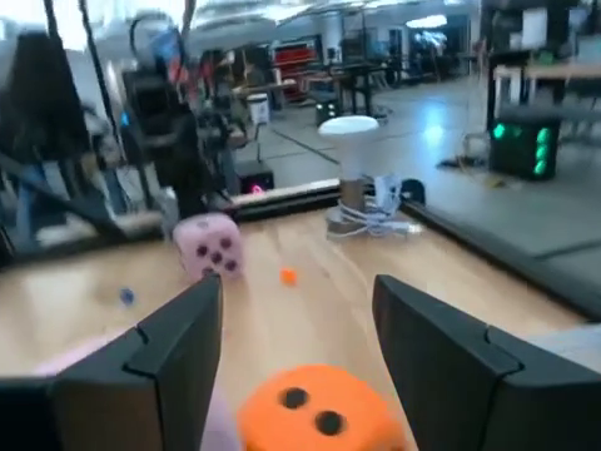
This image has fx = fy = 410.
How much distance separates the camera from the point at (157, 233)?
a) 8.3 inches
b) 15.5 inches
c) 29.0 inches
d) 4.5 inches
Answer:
c
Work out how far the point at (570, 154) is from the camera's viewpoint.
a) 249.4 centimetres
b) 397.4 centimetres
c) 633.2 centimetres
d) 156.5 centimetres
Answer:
b
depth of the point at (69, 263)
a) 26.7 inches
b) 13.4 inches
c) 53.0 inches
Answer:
a
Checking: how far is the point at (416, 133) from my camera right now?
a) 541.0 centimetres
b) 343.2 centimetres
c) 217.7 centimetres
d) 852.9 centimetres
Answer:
a
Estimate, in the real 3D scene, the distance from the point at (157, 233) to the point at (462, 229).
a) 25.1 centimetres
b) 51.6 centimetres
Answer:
b
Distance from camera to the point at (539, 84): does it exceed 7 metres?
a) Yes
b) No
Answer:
b
